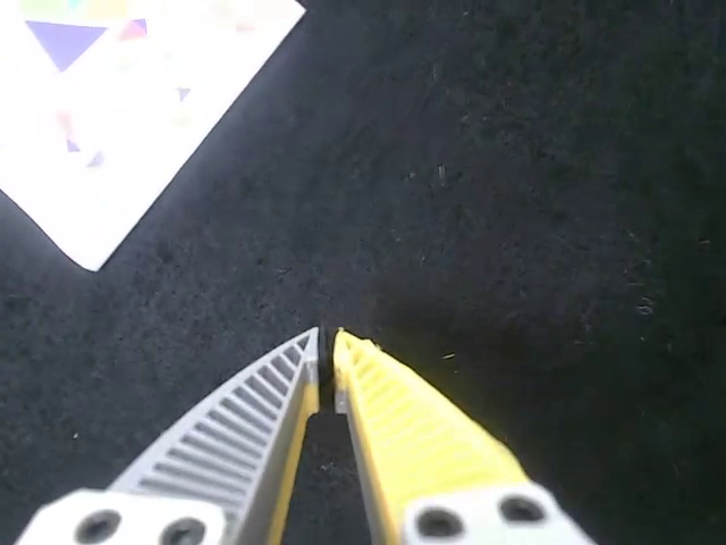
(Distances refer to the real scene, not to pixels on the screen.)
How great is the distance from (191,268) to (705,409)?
5.97 inches

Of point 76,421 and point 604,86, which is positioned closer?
point 604,86

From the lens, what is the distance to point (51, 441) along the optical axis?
16.3cm

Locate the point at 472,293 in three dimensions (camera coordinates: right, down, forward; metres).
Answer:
(0.035, 0.008, 0.148)

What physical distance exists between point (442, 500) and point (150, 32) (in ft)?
0.487

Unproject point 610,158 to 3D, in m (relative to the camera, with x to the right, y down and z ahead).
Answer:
(0.071, -0.030, 0.142)

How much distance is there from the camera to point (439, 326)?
14.9cm

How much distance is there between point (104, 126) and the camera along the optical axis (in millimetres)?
156

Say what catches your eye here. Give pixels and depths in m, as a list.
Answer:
- white sheet (112, 112): 0.155 m

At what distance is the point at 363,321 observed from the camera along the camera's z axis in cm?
15.1

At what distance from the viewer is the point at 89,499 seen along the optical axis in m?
0.074

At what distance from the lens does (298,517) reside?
15.5 centimetres

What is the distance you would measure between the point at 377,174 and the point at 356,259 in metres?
0.025

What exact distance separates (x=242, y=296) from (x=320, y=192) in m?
0.039

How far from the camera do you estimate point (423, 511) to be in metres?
0.073

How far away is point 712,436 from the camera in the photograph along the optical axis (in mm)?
143
